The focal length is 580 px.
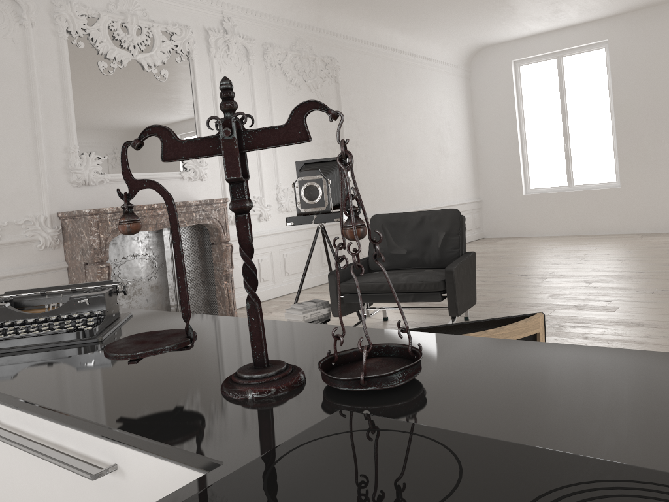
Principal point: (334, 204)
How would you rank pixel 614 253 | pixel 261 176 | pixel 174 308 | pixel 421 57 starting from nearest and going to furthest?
pixel 174 308 → pixel 261 176 → pixel 614 253 → pixel 421 57

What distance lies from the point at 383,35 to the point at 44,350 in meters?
8.53

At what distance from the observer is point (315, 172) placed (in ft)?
16.4

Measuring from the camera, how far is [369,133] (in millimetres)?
8785

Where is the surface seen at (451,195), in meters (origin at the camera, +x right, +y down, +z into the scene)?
(2.18, -0.17, 10.81)

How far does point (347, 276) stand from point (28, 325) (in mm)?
3265

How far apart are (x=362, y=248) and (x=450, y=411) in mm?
7691

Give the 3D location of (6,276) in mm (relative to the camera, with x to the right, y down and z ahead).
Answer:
(-2578, 561, 4544)

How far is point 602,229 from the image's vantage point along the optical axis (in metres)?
10.5

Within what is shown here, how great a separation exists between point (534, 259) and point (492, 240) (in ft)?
9.80

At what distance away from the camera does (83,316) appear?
56.9 inches

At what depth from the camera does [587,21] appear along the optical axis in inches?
404

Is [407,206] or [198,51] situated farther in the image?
[407,206]

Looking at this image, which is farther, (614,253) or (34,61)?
(614,253)

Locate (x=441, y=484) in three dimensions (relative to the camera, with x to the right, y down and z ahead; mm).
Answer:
(100, 261, 539)

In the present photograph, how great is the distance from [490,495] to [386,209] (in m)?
8.54

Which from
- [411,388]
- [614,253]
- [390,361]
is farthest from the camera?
[614,253]

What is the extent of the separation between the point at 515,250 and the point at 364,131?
3180mm

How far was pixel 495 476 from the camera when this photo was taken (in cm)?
54

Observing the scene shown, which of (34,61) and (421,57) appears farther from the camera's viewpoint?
(421,57)

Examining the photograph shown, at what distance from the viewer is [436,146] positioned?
413 inches

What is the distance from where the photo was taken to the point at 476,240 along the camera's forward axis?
1154 centimetres

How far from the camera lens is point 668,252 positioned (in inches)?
299
